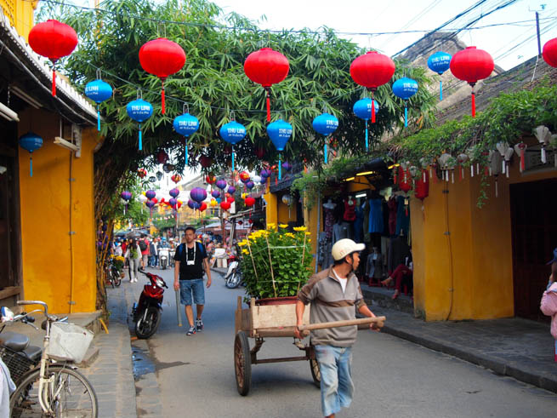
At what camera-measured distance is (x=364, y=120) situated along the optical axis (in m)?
11.3

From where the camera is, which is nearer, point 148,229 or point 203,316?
point 203,316

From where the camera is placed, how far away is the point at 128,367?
7.38 m

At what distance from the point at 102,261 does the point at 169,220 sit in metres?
57.1

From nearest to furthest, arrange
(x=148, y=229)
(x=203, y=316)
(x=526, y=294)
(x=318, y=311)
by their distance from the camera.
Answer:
(x=318, y=311), (x=526, y=294), (x=203, y=316), (x=148, y=229)

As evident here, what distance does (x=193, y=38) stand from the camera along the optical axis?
9.95 meters

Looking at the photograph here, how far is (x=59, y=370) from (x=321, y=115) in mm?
5764

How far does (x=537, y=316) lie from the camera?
10.4 metres

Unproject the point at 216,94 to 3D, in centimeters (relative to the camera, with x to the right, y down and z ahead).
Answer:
(-107, -197, 941)

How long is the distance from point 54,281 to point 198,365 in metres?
3.51

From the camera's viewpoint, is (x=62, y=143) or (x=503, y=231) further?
(x=503, y=231)

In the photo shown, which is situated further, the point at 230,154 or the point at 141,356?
the point at 230,154

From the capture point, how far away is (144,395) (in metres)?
6.45

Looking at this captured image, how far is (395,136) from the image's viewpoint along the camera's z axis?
468 inches

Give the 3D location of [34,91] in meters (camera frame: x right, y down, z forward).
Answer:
(-3.48, -1.67, 7.80)

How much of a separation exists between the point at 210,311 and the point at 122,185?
382 cm

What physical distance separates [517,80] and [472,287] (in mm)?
4061

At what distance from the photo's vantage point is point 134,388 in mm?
6398

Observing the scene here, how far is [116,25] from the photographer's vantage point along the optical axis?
9555 millimetres

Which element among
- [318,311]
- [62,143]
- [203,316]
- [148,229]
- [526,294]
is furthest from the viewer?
[148,229]

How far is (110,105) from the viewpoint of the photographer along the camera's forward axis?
9336 mm

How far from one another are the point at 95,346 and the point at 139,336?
178 cm

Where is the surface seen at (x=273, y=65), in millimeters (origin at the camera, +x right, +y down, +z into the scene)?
(-65, -1813, 6953)
